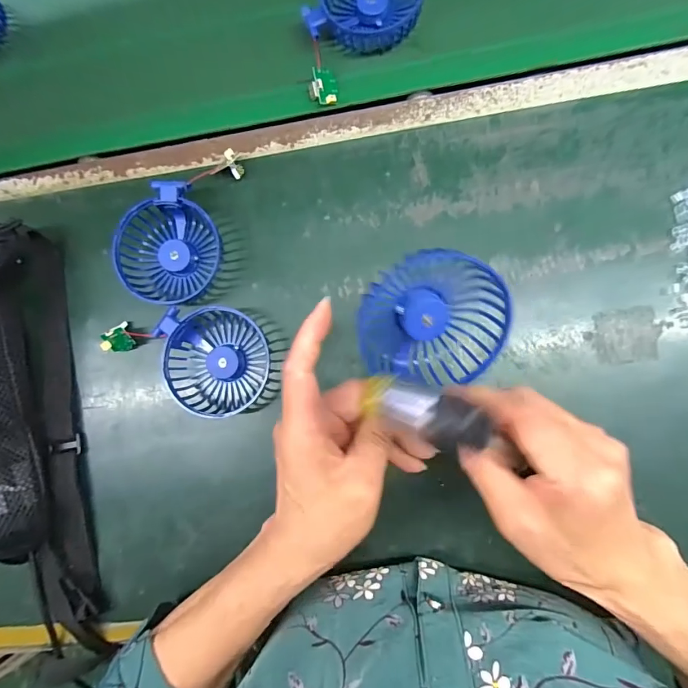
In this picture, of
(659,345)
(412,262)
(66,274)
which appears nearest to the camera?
(412,262)

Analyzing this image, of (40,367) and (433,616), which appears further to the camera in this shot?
(40,367)

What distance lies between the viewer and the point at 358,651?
24.9cm

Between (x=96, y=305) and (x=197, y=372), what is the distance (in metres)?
0.12

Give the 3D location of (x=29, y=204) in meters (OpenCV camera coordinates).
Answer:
(-0.296, -0.130, 0.383)

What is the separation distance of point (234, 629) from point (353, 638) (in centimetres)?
7.3

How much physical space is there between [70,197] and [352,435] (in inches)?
13.76

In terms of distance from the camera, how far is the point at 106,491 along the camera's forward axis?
1.201 ft

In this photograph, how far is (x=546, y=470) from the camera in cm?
20.7

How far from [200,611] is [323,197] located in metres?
0.32

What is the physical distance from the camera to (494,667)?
230 mm

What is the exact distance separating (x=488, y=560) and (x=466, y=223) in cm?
27.6

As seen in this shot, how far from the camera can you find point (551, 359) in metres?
0.34

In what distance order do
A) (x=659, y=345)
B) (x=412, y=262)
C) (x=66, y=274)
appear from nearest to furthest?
(x=412, y=262)
(x=659, y=345)
(x=66, y=274)

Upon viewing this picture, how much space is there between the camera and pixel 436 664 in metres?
0.23

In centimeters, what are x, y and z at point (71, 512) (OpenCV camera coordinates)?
(-24.1, 14.8, 35.9)

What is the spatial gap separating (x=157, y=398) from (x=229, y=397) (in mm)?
67

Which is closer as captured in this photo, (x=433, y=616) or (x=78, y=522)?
(x=433, y=616)

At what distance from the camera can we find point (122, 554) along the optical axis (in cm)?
36.0

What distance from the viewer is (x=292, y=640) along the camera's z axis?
0.884 ft

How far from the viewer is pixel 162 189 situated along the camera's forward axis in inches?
13.44

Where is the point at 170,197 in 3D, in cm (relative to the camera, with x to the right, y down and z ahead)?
(-14.4, -12.0, 34.2)
